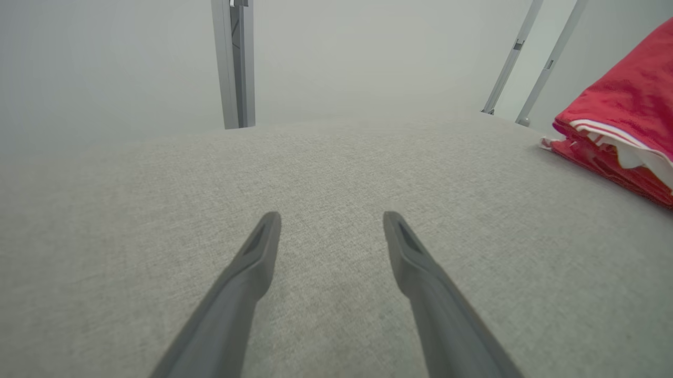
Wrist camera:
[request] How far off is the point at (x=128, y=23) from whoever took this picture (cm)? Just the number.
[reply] 36.2
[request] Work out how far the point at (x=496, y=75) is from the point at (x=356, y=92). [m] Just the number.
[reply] 0.655
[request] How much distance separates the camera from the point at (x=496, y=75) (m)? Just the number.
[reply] 0.956
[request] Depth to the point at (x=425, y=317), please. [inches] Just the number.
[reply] 2.7
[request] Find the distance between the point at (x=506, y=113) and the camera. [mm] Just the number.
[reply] 1034
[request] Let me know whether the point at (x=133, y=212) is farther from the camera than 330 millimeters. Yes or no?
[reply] No.
